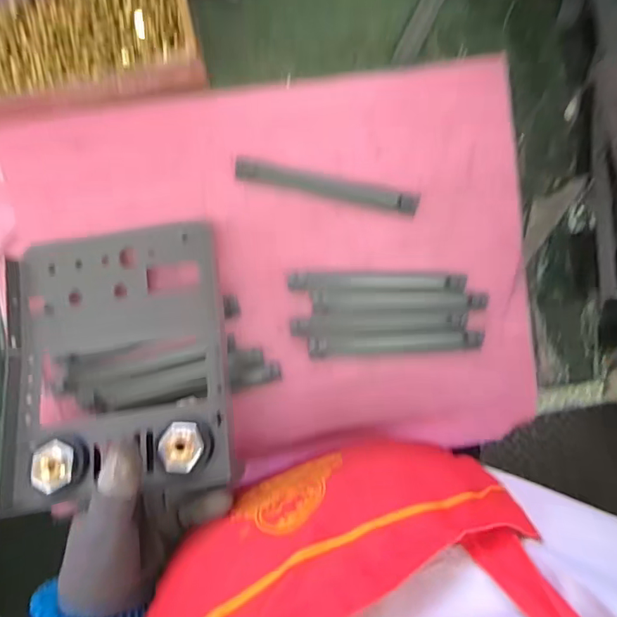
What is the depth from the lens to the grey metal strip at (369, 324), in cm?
38.5
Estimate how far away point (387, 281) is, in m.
0.380
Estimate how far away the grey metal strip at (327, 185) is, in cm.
37.3
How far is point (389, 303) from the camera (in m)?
0.384
